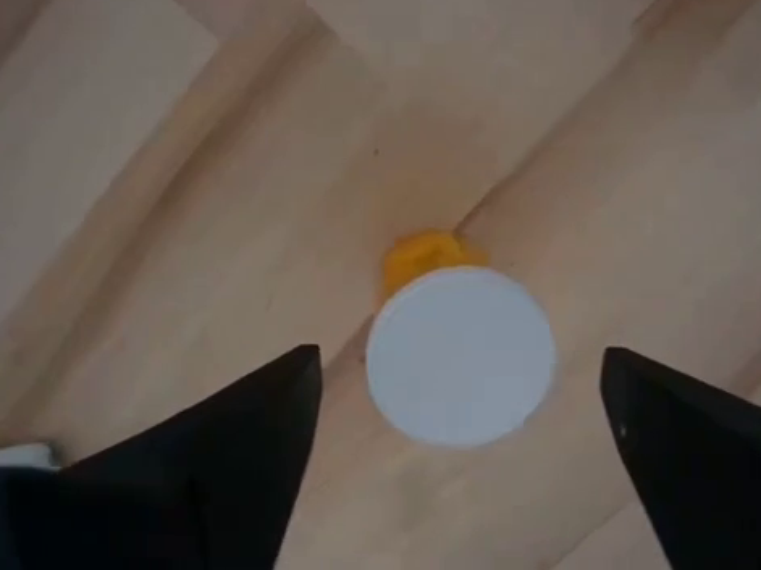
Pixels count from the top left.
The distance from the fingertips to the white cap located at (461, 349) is 1.2 cm.
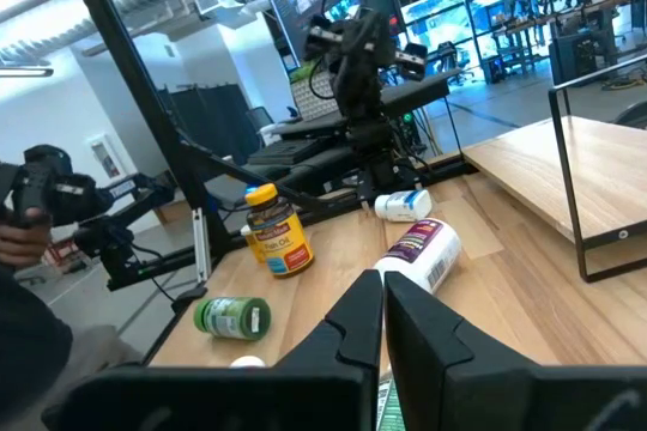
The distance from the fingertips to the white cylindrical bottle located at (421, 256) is 28.7 cm.
